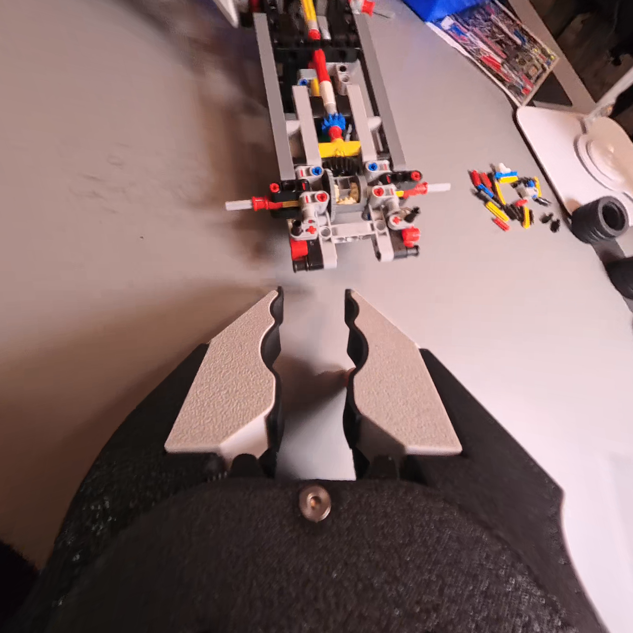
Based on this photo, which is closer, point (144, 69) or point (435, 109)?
point (144, 69)

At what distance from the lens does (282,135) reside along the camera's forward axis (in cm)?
14.5

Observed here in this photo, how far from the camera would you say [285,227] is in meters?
0.18

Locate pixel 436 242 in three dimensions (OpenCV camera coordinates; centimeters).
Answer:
(9.7, -6.0, 21.4)

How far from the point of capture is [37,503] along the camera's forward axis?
0.11 metres

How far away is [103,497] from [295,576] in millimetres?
42

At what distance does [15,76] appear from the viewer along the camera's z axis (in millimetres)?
157

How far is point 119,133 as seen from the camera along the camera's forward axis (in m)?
0.16

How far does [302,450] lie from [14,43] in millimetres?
297

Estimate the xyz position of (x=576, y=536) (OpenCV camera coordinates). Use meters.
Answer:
(0.165, 0.140, 0.169)

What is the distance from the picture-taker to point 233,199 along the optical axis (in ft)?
0.57

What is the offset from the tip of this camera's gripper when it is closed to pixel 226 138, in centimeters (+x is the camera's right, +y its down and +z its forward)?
(-6.3, -11.0, 3.3)

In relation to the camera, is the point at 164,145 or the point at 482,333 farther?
the point at 482,333

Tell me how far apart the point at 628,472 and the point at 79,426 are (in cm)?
35.3

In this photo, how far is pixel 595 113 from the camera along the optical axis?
336 millimetres

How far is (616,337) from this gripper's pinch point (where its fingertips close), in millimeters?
288

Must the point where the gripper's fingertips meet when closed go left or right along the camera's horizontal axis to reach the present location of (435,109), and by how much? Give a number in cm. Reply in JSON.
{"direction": "right", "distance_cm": 12.0}

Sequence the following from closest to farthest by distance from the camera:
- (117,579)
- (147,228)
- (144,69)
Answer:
1. (117,579)
2. (147,228)
3. (144,69)

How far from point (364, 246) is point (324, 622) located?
0.18 meters

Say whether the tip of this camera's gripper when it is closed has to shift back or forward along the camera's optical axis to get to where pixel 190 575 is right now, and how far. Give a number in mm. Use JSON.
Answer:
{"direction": "back", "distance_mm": 112}

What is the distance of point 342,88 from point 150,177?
0.13 metres

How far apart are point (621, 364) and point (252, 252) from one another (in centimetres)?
32.3

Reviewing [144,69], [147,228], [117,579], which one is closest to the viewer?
[117,579]

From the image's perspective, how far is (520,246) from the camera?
242 millimetres

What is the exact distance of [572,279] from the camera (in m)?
0.25

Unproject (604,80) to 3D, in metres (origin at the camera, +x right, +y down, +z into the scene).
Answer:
(1.685, -1.379, 1.552)

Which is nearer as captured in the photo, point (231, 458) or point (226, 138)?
point (231, 458)
